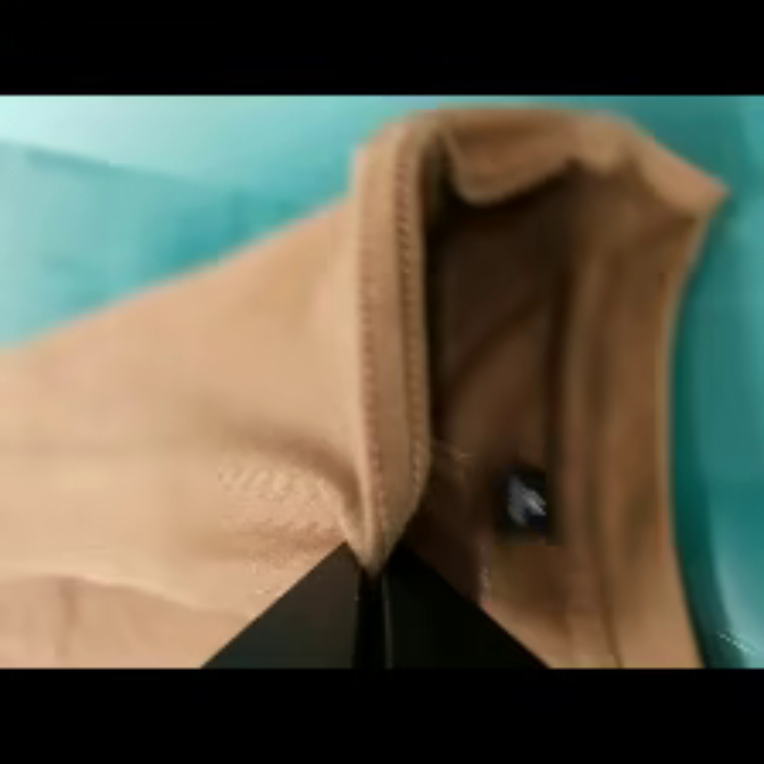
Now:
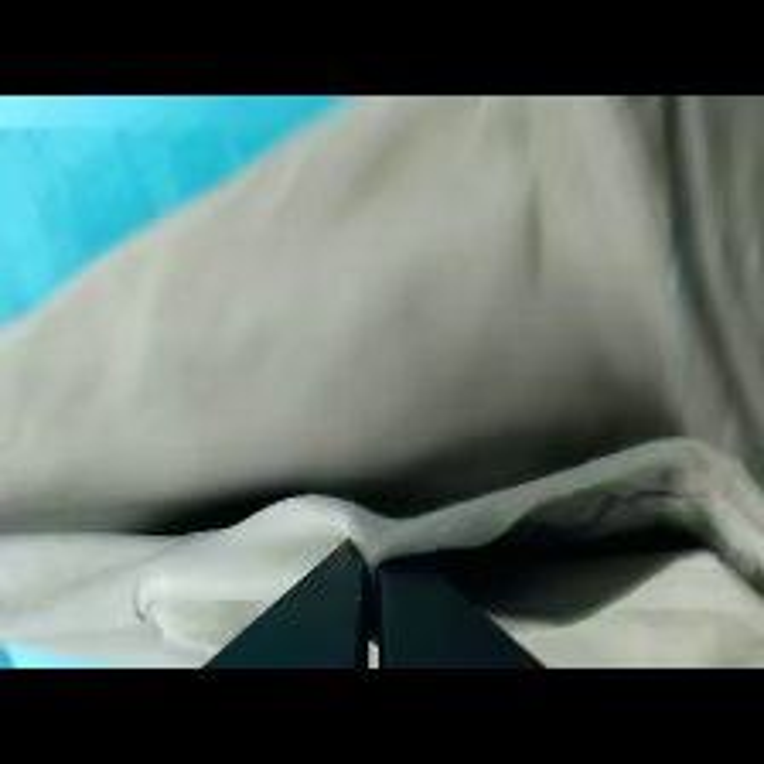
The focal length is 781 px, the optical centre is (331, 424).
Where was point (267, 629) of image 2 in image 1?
on the gripper
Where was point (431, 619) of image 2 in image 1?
on the gripper
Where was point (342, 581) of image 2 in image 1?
on the gripper
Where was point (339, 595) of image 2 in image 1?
on the gripper
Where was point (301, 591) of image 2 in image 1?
on the gripper
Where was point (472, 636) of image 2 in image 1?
on the gripper
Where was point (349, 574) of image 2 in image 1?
on the gripper
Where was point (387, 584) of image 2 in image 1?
on the gripper
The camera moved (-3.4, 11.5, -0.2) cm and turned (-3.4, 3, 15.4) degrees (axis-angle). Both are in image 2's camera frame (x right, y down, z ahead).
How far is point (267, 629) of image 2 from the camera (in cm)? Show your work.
Same point in image 1: it moves with the camera, so can't triangulate
Depth by eye ≈ 13.9 cm
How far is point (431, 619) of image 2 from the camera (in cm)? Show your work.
Same point in image 1: it moves with the camera, so can't triangulate
Depth by eye ≈ 14.2 cm
